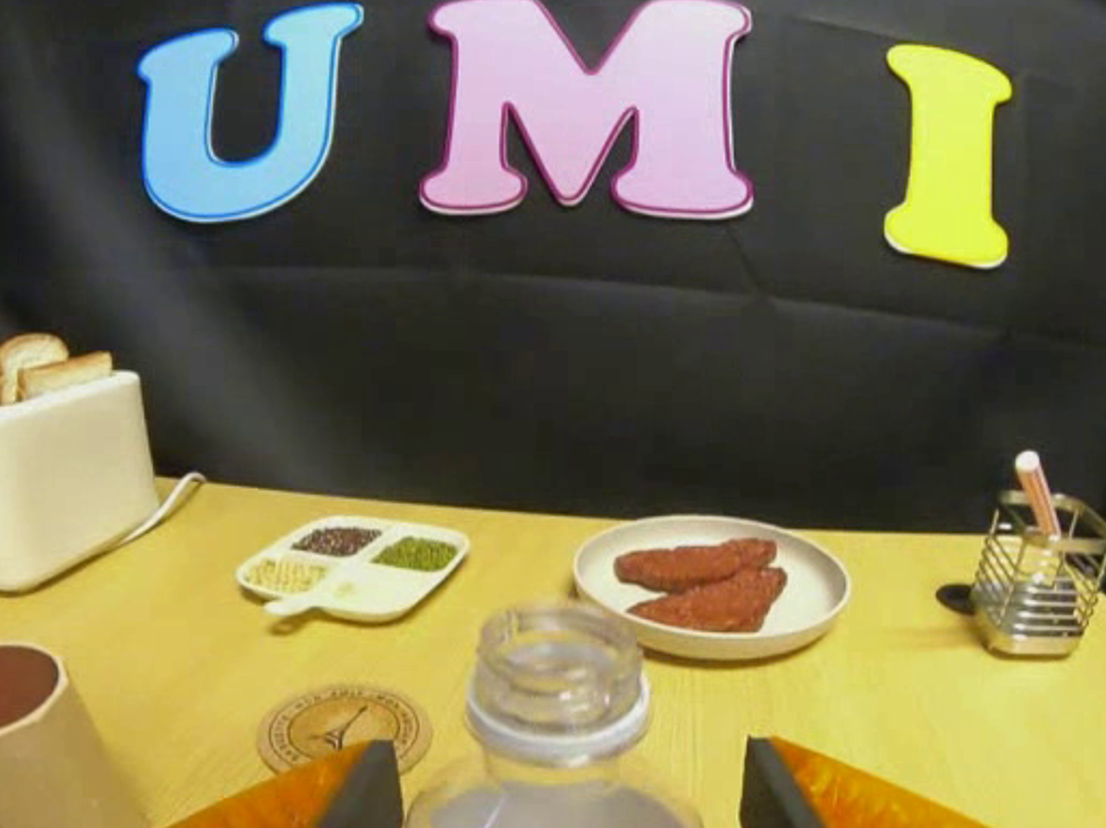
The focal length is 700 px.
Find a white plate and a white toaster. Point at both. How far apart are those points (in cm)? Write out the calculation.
White plate: at (812, 601), depth ≈ 45.3 cm
White toaster: at (37, 472), depth ≈ 42.2 cm
Offset in the image plane ≈ 58.3 cm
Depth offset = 45.3 − 42.2 = 3.1 cm
Total distance = √(offset in the image plane² + depth offset²) = √(58.3² + 3.1²) = 58.4 cm
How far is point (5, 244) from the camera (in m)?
0.681
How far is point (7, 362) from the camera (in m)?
0.444
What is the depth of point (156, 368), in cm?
72.4
